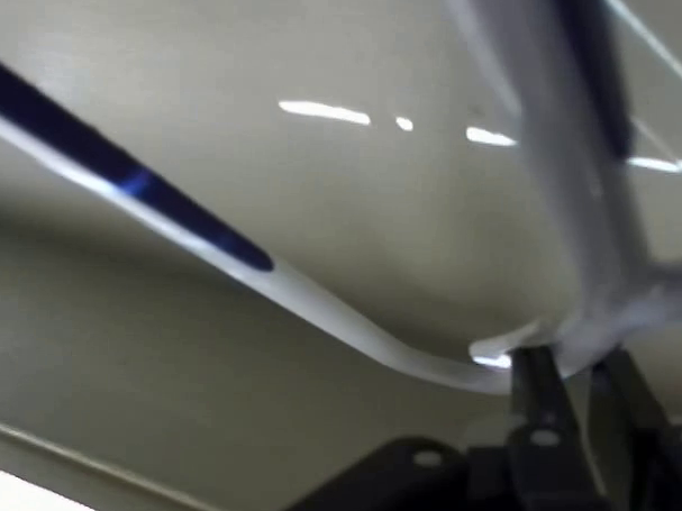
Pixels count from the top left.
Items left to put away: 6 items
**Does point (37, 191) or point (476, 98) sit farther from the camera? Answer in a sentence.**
Between point (37, 191) and point (476, 98), the one lying at greater depth is point (37, 191).

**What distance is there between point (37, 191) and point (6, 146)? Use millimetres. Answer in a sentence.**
The distance from point (37, 191) to point (6, 146) is 22mm.

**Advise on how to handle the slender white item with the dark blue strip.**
Grip it gently and avoid bending it.

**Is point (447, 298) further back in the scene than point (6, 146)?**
No.

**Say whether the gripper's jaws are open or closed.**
Mostly closed, on a white part

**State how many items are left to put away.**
There are 6 items left to put away.

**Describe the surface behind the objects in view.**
It is a smooth, shiny, greyish-beige surface that reflects bright lights.

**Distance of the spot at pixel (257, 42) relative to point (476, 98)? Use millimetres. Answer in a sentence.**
The distance from point (476, 98) to the spot at pixel (257, 42) is 57mm.

